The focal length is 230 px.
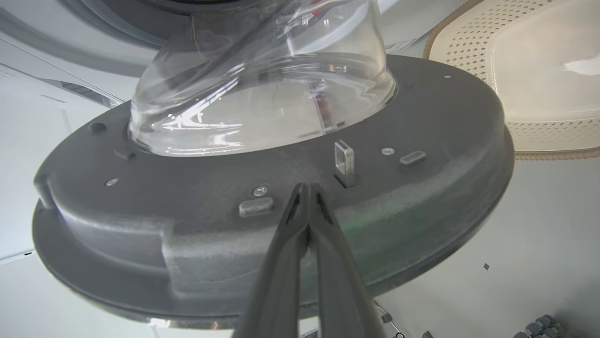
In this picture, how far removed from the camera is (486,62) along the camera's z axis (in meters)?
0.38

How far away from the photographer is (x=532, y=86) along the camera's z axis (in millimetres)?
366

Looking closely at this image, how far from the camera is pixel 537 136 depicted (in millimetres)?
367

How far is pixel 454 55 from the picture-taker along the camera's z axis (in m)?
0.37

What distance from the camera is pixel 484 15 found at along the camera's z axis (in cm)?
30.6

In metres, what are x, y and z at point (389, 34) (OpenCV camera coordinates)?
(0.161, -0.271, 0.411)

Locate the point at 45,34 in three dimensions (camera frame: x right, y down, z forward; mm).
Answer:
(-240, -143, 204)

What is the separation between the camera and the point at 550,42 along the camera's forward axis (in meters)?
0.33

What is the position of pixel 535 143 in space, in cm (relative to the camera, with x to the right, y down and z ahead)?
(38.4, -6.8, 36.3)

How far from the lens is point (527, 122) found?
0.38 meters

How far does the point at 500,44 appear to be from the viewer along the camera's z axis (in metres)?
0.36

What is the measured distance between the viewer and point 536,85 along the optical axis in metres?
0.36
